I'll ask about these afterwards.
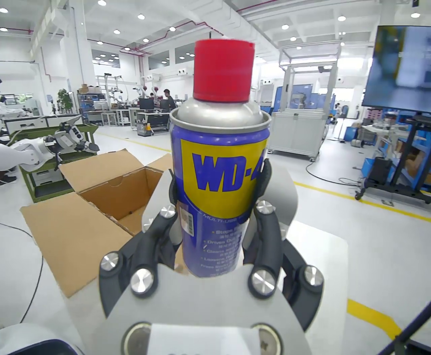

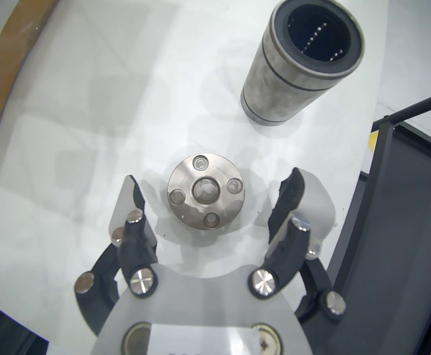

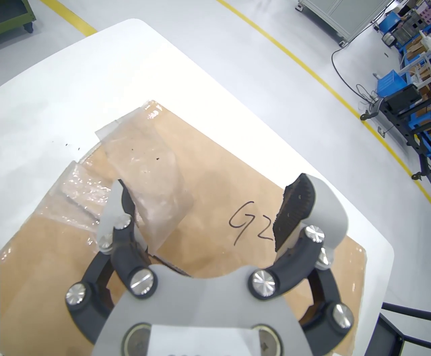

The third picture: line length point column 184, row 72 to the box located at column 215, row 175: 0.35 m.
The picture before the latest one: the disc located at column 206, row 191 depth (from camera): 0.12 m.
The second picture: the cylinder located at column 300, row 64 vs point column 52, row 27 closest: The cylinder located at column 300, row 64.
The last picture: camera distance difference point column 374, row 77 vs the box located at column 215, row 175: 2.13 m.
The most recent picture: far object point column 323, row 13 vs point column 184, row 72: Point column 323, row 13.
